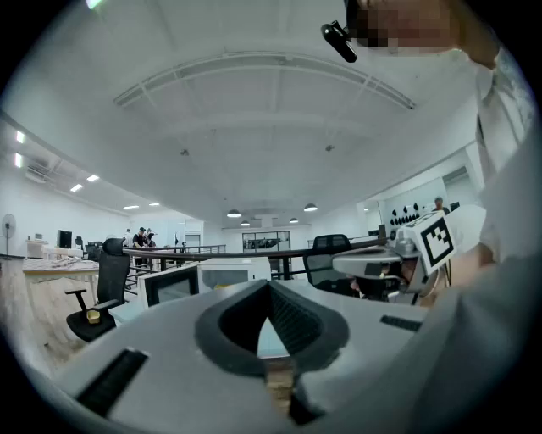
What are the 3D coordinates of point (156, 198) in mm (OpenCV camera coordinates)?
(-2665, -419, 2387)

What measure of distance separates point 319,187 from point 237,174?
10.446ft

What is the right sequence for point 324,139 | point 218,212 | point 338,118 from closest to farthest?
point 338,118
point 324,139
point 218,212

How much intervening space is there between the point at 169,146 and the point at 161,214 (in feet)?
11.767

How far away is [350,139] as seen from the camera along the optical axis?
264.6 cm

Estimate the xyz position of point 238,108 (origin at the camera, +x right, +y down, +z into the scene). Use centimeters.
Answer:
(-59.4, -201.3, 191.1)

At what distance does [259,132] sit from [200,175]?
2.209m

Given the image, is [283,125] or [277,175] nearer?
[283,125]

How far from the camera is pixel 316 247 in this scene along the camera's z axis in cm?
108.3

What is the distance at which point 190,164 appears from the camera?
305.7 cm

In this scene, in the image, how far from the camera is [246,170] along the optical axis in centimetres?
377.9

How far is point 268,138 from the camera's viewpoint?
2.740 meters

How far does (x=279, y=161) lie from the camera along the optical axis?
3525 mm

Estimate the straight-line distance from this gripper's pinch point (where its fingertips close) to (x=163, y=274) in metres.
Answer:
0.554

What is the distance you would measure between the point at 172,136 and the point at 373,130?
4557 millimetres

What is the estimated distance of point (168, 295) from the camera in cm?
40.6

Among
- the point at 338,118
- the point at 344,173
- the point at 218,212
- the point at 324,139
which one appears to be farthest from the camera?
the point at 218,212

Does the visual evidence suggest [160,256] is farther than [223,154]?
No

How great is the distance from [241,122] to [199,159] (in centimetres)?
152.5

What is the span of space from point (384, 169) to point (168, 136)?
16.387ft

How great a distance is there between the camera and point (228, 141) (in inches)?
105.68

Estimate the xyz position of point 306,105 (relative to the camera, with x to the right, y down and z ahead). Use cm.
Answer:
(69.0, -210.9, 192.4)

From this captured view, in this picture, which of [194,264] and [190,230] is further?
[190,230]

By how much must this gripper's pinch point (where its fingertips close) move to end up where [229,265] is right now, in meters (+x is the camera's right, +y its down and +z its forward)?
(-0.229, 0.214, 0.543)

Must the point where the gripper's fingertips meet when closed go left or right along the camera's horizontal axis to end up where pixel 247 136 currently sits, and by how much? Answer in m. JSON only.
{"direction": "left", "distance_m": 0.527}

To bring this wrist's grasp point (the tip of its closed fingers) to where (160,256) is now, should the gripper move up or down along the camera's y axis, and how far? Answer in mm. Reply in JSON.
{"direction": "down", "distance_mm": 398}

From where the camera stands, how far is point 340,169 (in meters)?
3.840
